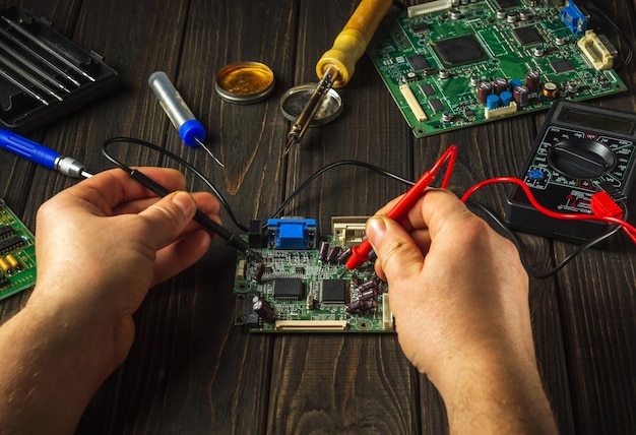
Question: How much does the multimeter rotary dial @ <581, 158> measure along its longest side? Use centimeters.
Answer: 4.5cm

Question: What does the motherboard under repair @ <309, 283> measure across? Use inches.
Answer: 3.8in

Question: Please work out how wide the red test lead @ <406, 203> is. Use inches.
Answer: 0.3in

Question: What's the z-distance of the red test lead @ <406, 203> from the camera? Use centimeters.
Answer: 70.0cm

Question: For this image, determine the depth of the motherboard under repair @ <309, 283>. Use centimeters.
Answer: 75.0cm

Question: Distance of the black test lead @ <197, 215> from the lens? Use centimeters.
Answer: 75.1cm

